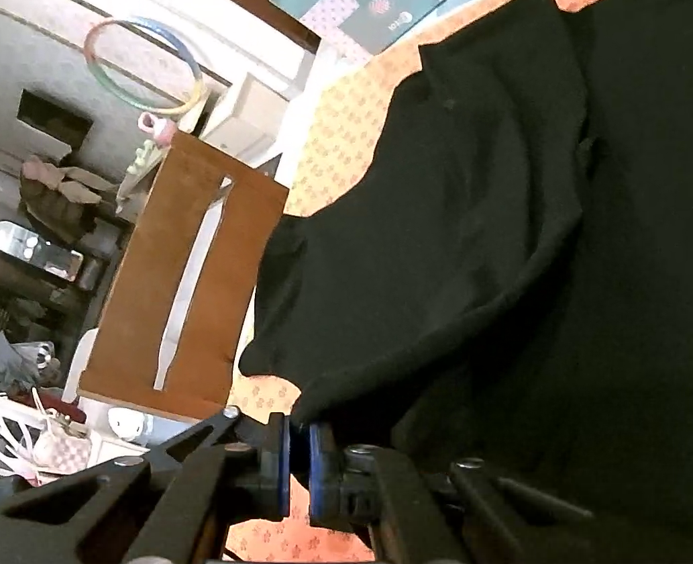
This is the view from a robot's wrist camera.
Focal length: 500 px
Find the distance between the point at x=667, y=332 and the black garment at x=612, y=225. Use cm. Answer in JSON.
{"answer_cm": 7.2}
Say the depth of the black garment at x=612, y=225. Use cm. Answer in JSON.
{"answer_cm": 26.3}
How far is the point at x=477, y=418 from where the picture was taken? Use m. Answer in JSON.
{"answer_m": 0.272}
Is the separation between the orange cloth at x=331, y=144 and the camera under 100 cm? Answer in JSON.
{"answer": true}
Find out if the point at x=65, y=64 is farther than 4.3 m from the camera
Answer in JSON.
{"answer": false}
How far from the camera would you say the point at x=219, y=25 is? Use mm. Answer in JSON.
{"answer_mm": 2629}
